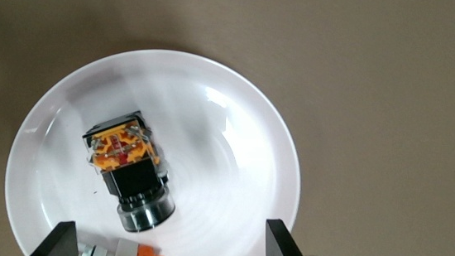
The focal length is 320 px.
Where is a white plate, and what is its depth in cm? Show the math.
Location: (224, 140)
Edges: (22, 126), (295, 214)
Apparent size = sqrt((295 - 22)^2 + (214 - 126)^2) = 287 px
True size ≈ 18.0 cm
Distance = focal length * true size / apparent size = 320 * 18.0 / 287 = 20.1 cm
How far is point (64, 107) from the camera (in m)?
0.19
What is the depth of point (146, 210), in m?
0.18
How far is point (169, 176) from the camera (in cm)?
21.2
